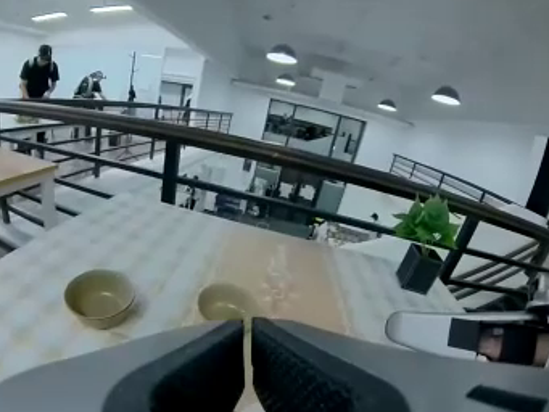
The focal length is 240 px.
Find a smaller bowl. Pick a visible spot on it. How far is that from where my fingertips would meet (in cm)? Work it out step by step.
Where the fingertips would meet: at (261, 310), depth ≈ 11.0 cm
Smaller bowl: at (221, 303), depth ≈ 44.6 cm
Forward = object depth − fingertip depth = 44.6 − 11.0 = 33.6 cm
Right of the fingertips ≈ -5.2 cm
Down from the fingertips ≈ 14.8 cm
Distance = √(forward² + right² + down²) = √(33.6² + (-5.2)² + 14.8²) = 37.1 cm
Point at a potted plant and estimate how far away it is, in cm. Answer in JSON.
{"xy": [429, 226], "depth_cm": 50.9}
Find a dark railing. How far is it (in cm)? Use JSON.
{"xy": [153, 127], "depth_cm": 96.2}
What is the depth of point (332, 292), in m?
0.56
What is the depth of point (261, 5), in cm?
343.3
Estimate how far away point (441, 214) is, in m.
0.50
